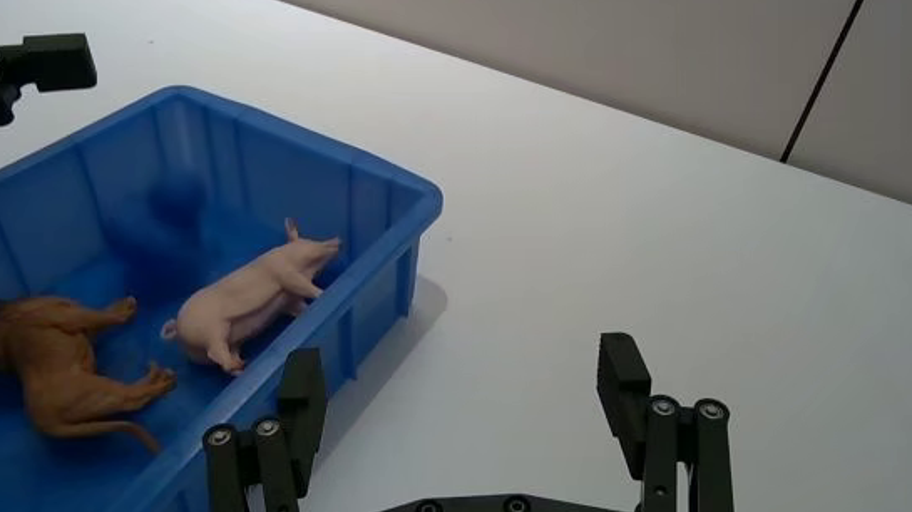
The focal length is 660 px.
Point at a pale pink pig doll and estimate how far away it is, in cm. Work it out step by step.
Pixel: (238, 307)
Opposite edges: (191, 358), (310, 241)
Apparent size = sqrt((310 - 191)**2 + (358 - 241)**2) = 167 px
Real size ~ 8.0 cm
Distance = focal length * real size / apparent size = 660 * 8.0 / 167 = 31.6 cm
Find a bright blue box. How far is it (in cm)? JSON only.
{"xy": [19, 509], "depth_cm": 24.8}
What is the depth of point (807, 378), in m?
0.334
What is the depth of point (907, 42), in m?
0.426
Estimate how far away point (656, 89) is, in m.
0.525
